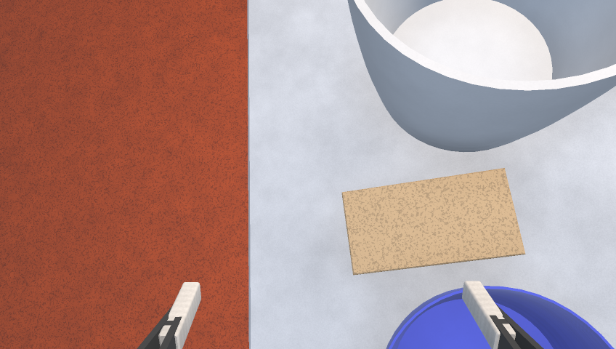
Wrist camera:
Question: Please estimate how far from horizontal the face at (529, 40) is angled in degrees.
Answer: 0

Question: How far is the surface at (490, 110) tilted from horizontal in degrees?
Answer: 87

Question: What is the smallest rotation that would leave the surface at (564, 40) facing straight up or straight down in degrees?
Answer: 80

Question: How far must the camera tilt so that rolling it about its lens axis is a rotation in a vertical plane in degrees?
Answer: 73

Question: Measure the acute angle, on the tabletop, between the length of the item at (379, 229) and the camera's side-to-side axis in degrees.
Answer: 7

